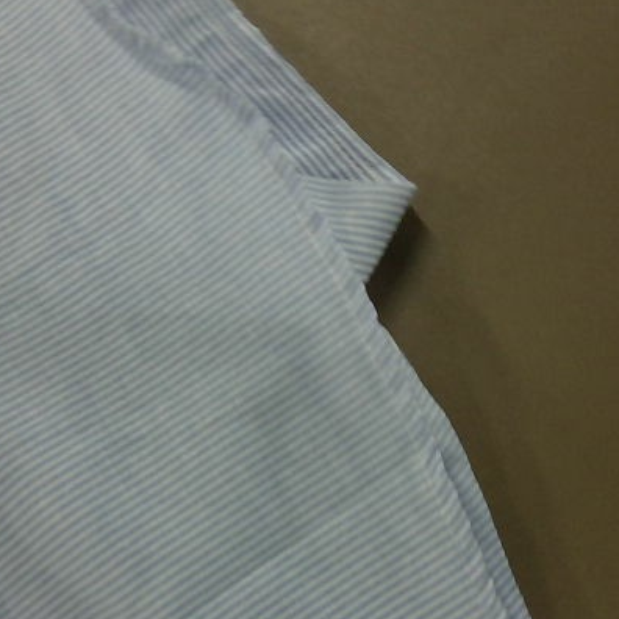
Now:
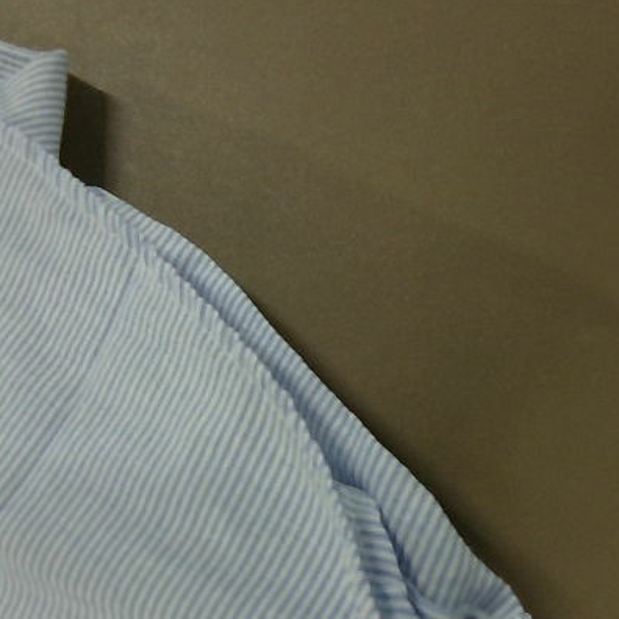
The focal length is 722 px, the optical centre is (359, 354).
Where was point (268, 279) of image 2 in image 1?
[513, 491]
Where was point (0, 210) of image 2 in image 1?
[293, 316]
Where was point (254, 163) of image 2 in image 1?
[547, 370]
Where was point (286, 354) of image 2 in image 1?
[514, 592]
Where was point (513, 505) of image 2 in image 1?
out of view
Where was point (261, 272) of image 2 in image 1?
[509, 482]
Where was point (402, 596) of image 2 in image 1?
out of view
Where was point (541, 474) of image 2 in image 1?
out of view
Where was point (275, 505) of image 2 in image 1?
out of view
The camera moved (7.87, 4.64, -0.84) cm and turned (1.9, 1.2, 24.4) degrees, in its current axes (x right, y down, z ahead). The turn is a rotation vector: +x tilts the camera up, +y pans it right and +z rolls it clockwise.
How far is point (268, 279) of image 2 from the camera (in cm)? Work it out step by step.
Same point in image 1: (513, 491)
Lens distortion: small
Without the rotation = (513, 491) rotated by (-1.9, -1.2, -24.4) degrees = (546, 442)
Disparity in x = 546 - 268 = 278 px
Pixels from centre = 546 - 359 = 187 px
Depth = (focal length × move right - pixels from centre × move ahead) / disparity = (722 × 7.87 - 187 × (-0.84)) / 278 = (5682.14 - (-157.08)) / 278 = 5839.22 / 278 = 21.0 cm
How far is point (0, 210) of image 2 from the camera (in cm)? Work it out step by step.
Same point in image 1: (293, 316)
Lens distortion: small
Without the rotation = (293, 316) rotated by (-1.9, -1.2, -24.4) degrees = (273, 373)
Disparity in x = 273 - 0 = 273 px
Pixels from centre = 273 - 359 = -86 px
Depth = (focal length × move right - pixels from centre × move ahead) / disparity = (722 × 7.87 - (-86) × (-0.84)) / 273 = (5682.14 - 72.24) / 273 = 5609.9 / 273 = 20.5 cm
